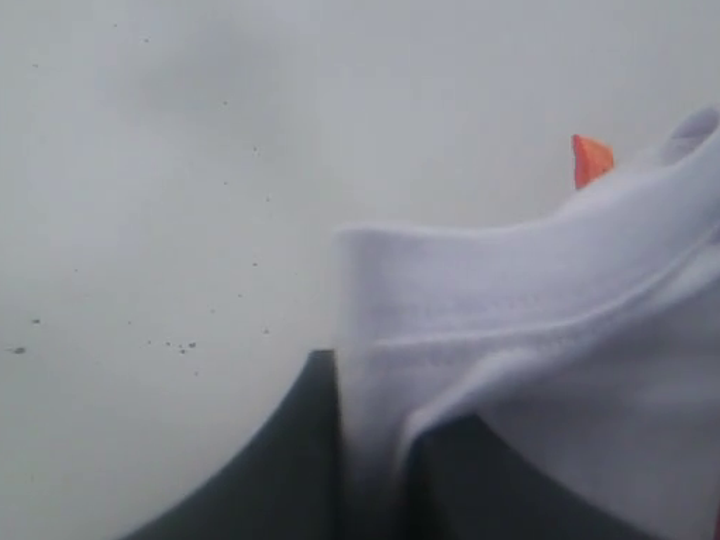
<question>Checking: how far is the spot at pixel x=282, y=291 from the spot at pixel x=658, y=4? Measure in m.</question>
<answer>0.503</answer>
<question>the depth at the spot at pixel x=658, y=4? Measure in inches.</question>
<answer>29.0</answer>
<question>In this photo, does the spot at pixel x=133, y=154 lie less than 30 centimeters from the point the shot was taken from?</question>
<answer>nope</answer>
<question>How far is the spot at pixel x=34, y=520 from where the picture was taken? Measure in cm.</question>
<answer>65.1</answer>
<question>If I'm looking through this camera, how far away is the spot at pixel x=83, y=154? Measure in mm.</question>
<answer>549</answer>
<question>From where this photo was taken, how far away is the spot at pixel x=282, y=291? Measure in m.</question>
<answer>0.675</answer>
